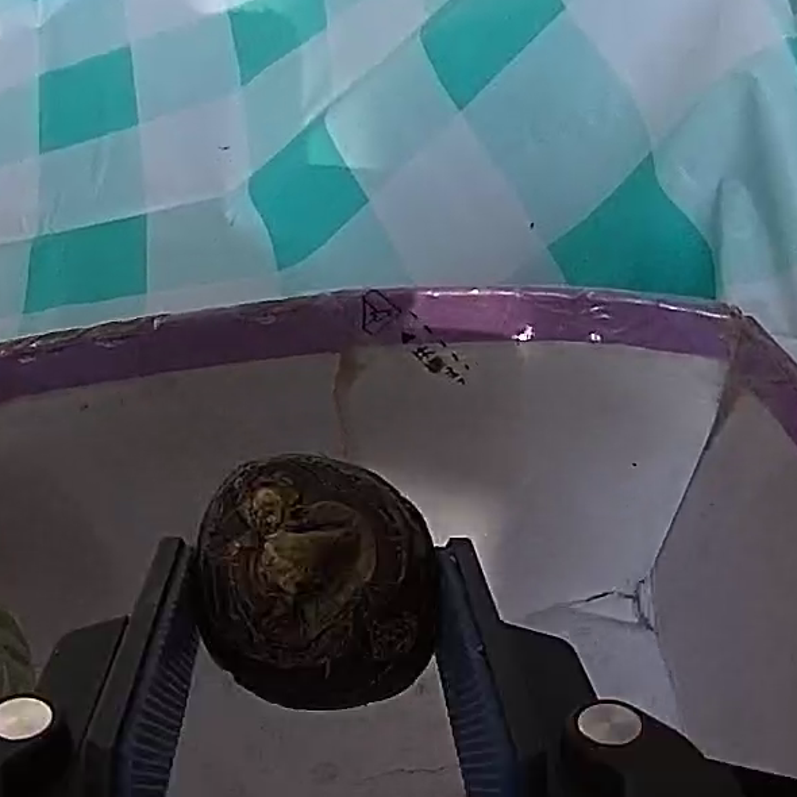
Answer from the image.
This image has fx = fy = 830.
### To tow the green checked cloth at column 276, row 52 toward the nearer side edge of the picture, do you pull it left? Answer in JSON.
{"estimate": "yes"}

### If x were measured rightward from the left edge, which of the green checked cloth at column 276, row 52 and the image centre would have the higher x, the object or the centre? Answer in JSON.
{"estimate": "the centre"}

